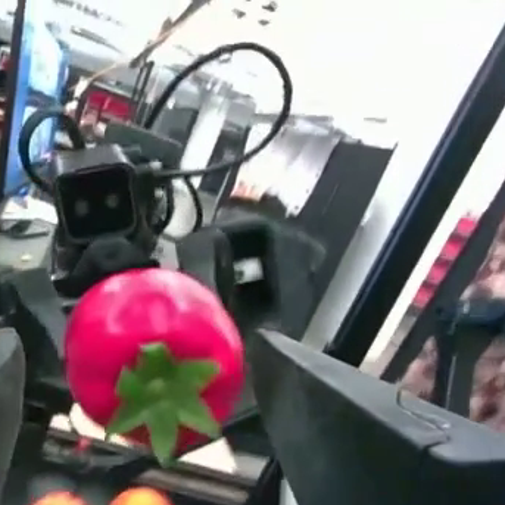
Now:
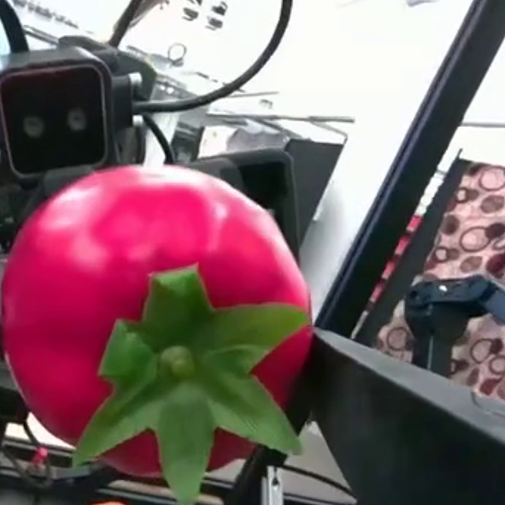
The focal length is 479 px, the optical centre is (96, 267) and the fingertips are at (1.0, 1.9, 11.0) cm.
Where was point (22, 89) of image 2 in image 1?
[74, 183]
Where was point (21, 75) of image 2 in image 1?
[73, 175]
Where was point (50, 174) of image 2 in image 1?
[94, 241]
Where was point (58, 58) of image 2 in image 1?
[99, 161]
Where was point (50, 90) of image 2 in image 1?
[93, 183]
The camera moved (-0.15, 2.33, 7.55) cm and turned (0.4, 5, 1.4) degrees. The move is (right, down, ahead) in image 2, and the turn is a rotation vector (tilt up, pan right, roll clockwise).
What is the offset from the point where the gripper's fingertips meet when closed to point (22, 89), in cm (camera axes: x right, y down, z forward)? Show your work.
In image 1: (74, 183)
Lens distortion: small
Corrected for the turn = (74, 183) rotated by (-0.4, -5, -1.4) degrees = (30, 187)
Shift in y = 187 - 89 = 98 px
Pixels from centre = 187 - 267 = -80 px
Depth = (focal length * move down - pixels from centre * move ahead) / shift = (479 * 2.33 - (-80) * 7.55) / 98 = (1116.07 - (-604)) / 98 = 1720.07 / 98 = 17.6 cm
Right of the camera = (x - centre x) * depth / focal length = (22 - 96) * 17.6 / 479 = -2.7 cm
Down from the camera = (y - centre y) * depth / focal length = (89 - 267) * 17.6 / 479 = -6.5 cm
Offset = (right, down, depth) - fingertips = (-2.7, -6.5, 17.6) - (1.0, 1.9, 11.0) = (-3.7, -8.4, 6.6) cm
Between the fingers? no
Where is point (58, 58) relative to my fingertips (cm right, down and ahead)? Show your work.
In image 1: (99, 161)
Lens distortion: small
Corrected for the turn = (99, 161) rotated by (-0.4, -5, -1.4) degrees = (55, 165)
Shift in y = 165 - 58 = 107 px
Pixels from centre = 165 - 267 = -102 px
Depth = (focal length * move down - pixels from centre * move ahead) / shift = (479 * 2.33 - (-102) * 7.55) / 107 = (1116.07 - (-770.1)) / 107 = 1886.17 / 107 = 17.6 cm
Right of the camera = (x - centre x) * depth / focal length = (58 - 96) * 17.6 / 479 = -1.4 cm
Down from the camera = (y - centre y) * depth / focal length = (58 - 267) * 17.6 / 479 = -7.7 cm
Offset = (right, down, depth) - fingertips = (-1.4, -7.7, 17.6) - (1.0, 1.9, 11.0) = (-2.4, -9.6, 6.6) cm
Between the fingers? no
